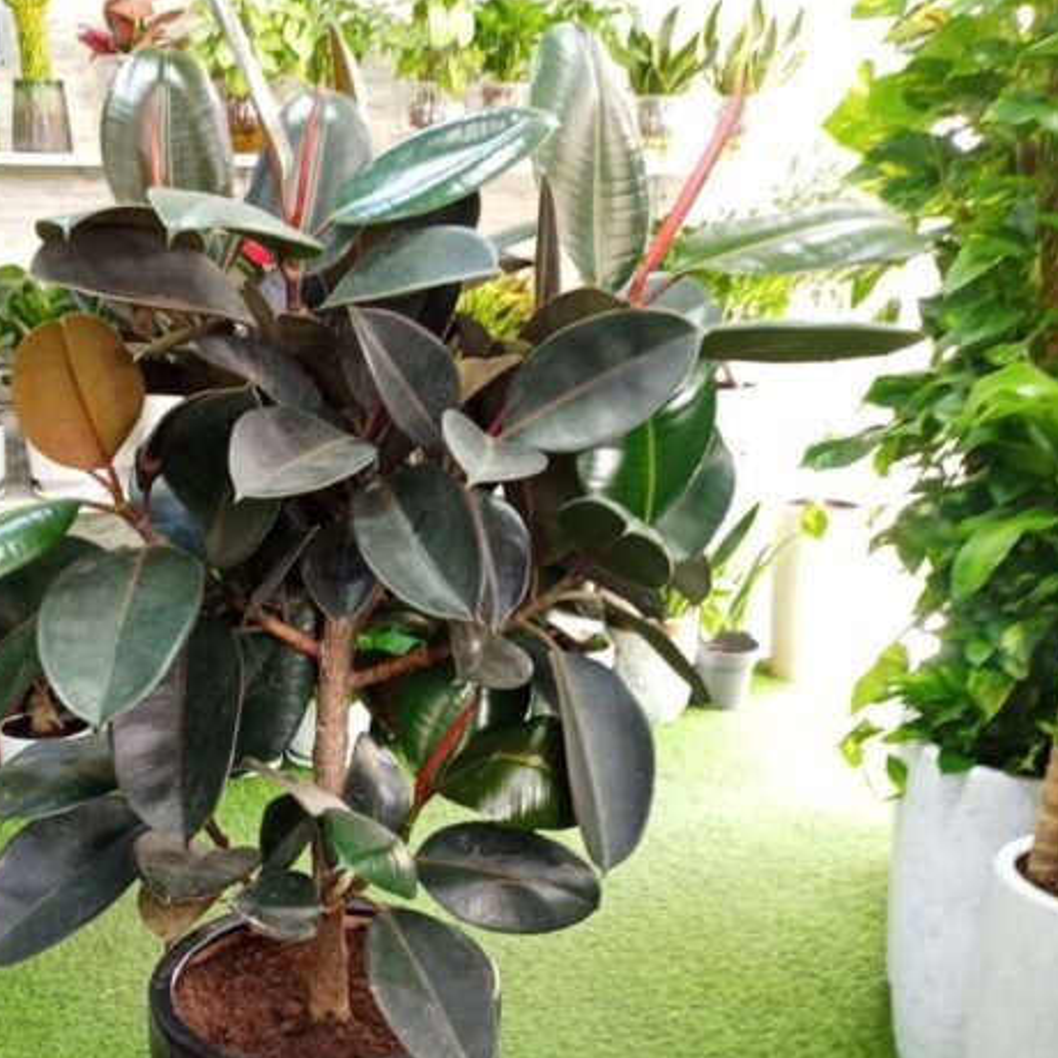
Physically, the branching trunk located at 332,776 is about 0.36 meters in length.
Of the white ceramic pot located at 944,909 and the leafy houseplant located at 330,601, the one nearer the lens is the leafy houseplant.
